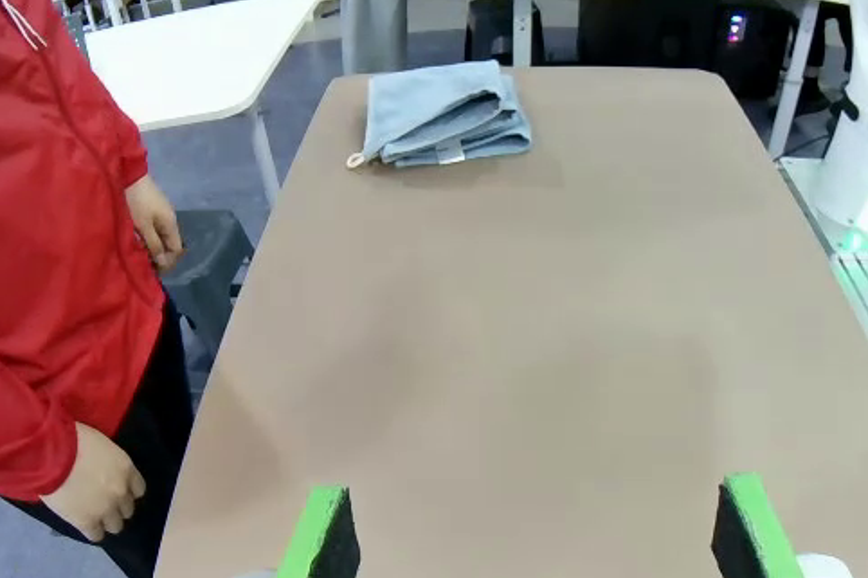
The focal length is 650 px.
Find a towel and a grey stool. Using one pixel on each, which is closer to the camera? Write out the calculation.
Towel: pixel (434, 116), depth: about 76.4 cm
Grey stool: pixel (218, 247), depth: about 135.2 cm
Comparison: 76.4 < 135.2
Closer: towel
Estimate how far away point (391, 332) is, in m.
0.57
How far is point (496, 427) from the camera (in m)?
0.50
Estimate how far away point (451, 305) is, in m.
0.59
